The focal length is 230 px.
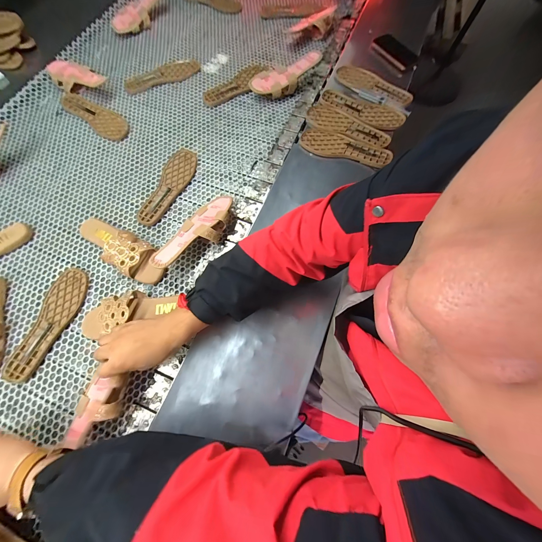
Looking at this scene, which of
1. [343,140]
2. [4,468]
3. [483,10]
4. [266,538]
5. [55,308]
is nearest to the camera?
[266,538]

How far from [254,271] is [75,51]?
1050mm

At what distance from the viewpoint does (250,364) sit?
0.460 meters

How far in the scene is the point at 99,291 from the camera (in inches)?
21.27

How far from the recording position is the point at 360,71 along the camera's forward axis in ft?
2.259

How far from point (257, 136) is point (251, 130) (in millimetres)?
29

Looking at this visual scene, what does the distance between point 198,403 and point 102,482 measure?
0.176 m

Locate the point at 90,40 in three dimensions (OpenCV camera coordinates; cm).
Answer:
(-62.3, -79.9, 80.6)

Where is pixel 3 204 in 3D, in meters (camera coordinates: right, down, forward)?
(-0.699, -0.174, 0.610)

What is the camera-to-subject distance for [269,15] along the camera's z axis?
0.832 m

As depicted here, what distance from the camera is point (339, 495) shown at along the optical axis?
8.47 inches

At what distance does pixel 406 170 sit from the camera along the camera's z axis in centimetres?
24.7

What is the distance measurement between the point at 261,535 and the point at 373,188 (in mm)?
371

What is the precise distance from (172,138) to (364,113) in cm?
55.2

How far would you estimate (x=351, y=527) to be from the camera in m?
0.196

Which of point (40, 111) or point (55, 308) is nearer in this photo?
point (55, 308)

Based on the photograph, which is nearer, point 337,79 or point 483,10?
point 337,79

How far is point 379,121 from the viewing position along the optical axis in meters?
0.643

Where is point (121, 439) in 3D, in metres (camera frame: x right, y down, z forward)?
(-0.209, 0.237, 0.326)

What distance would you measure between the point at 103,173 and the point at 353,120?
70.4 centimetres

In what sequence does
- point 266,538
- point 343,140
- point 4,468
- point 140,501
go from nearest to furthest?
point 266,538 → point 140,501 → point 4,468 → point 343,140

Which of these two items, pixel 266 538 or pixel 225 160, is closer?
pixel 266 538

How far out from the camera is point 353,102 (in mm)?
658
